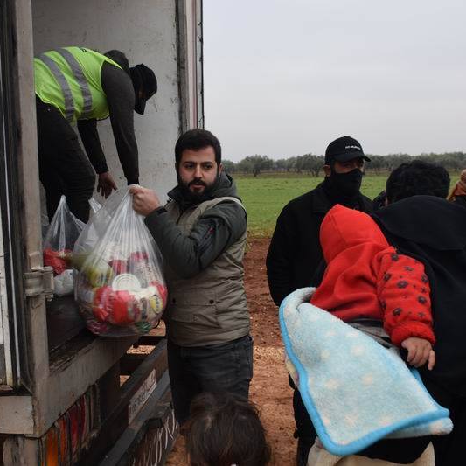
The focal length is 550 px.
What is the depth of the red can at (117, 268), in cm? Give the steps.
Endpoints: (108, 265), (129, 265)
True span ~ 7.9 cm
Apparent span = 129 - 108 = 21 px
Distance = focal length * true span / apparent span = 550 * 7.9 / 21 = 206.9 cm
